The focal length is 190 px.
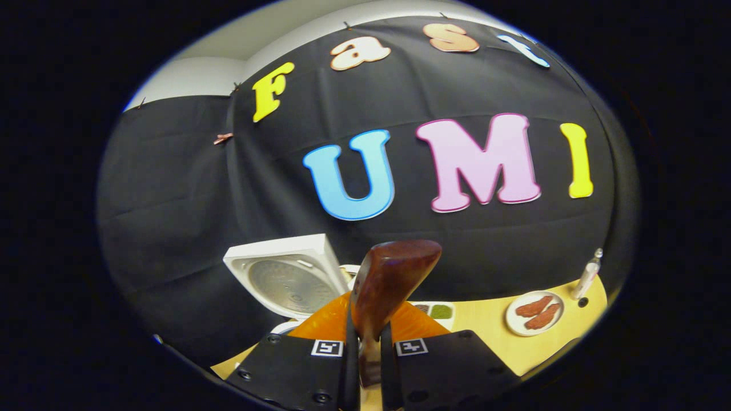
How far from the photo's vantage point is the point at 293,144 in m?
0.62

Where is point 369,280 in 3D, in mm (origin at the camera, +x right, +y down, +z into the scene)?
(1, 32, 68)

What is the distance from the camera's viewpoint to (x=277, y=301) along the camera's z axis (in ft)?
1.08

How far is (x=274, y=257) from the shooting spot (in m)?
0.27

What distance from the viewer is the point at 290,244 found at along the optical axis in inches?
10.42

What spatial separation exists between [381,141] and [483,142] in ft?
1.04

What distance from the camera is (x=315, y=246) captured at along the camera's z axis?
24.9cm

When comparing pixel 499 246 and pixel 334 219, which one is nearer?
pixel 499 246

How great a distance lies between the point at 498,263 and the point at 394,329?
0.62m

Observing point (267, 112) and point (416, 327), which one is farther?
point (267, 112)

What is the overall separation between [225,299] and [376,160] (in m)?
1.17

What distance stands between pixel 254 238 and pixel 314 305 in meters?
0.64

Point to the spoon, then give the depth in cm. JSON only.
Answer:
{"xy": [391, 280], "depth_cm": 6.5}

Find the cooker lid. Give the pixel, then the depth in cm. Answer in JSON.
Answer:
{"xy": [285, 280], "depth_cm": 29.3}

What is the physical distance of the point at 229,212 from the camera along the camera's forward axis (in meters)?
0.75

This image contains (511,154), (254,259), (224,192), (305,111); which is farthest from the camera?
(224,192)

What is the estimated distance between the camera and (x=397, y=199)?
0.57 meters

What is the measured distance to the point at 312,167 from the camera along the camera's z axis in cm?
61.6

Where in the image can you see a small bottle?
(587, 273)

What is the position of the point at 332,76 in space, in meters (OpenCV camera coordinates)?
(-0.133, -0.581, 0.514)
